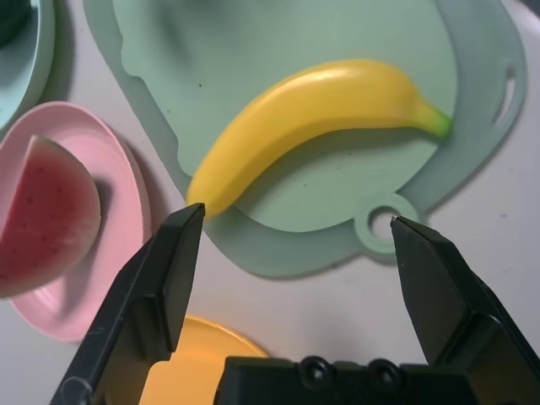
The spot at (64, 348) and the spot at (329, 259) differ in depth, and the closer of them is the spot at (329, 259).
A string stretched from the spot at (389, 216) to the spot at (64, 348) would measure 30.6 cm.
Relative to the camera, the spot at (445, 99) sits at a depth of 16.9 cm.
From the viewpoint of this photo, the spot at (389, 216) is 17.7 cm away.
The depth of the spot at (195, 199) is 19.3 cm.
As far as I can tell, the spot at (312, 203) is 19.2 cm from the camera.
